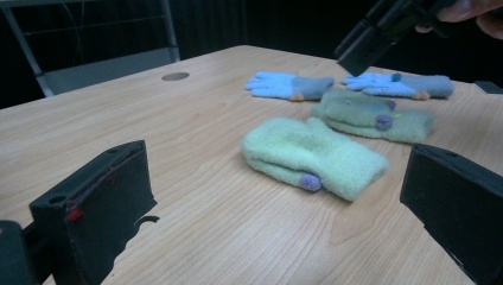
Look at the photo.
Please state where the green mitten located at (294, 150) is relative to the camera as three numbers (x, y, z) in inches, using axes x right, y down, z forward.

(1.4, 0.2, 8.4)

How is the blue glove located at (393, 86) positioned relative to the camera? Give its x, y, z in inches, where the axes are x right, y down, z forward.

(7.7, -3.1, 13.9)

